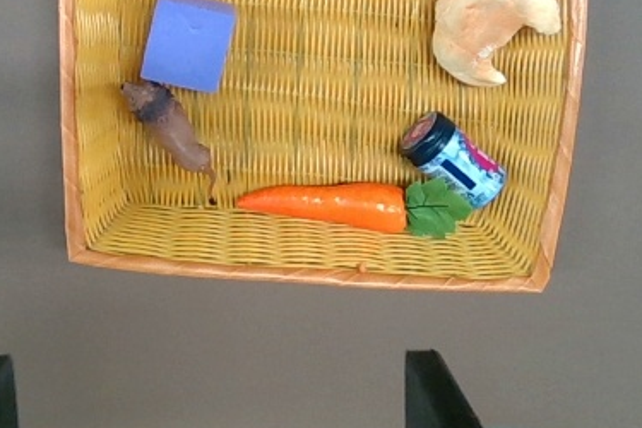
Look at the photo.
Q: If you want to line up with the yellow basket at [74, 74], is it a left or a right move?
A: Looks like left.
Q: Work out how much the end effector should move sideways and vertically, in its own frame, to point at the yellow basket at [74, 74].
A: The gripper should go 12.2 cm to the left and 5.6 cm up.
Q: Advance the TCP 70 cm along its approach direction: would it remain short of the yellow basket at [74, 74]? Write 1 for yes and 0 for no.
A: 0
